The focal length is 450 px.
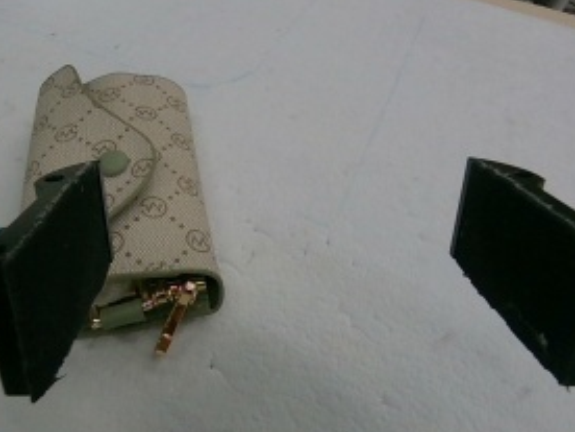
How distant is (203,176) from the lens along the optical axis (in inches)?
7.40

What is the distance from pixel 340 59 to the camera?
262 millimetres

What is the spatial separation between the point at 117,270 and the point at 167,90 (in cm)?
9.2

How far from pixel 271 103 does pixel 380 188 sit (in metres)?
0.07

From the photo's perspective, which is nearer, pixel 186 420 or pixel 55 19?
pixel 186 420

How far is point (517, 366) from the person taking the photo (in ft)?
0.51

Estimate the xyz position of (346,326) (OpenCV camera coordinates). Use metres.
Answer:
(0.019, 0.037, 0.154)

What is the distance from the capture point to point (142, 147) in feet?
0.48

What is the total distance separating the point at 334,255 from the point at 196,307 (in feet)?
0.18

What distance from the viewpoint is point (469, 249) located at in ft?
0.34

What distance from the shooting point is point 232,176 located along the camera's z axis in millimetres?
190

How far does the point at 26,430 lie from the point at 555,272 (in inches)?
5.11

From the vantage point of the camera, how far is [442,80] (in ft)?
0.86

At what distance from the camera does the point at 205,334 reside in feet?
0.47

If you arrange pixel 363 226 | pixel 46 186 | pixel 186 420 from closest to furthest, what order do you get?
pixel 46 186 < pixel 186 420 < pixel 363 226

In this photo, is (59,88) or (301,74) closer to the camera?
(59,88)

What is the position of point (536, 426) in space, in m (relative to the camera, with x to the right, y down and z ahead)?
(0.074, 0.063, 0.143)

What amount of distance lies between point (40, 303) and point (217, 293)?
0.07m

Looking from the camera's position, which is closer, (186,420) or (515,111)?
(186,420)

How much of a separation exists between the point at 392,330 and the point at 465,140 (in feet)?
0.38

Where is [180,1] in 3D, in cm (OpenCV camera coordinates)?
(-6.9, -13.8, 28.3)

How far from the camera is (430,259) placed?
0.18m

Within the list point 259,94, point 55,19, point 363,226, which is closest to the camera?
point 363,226
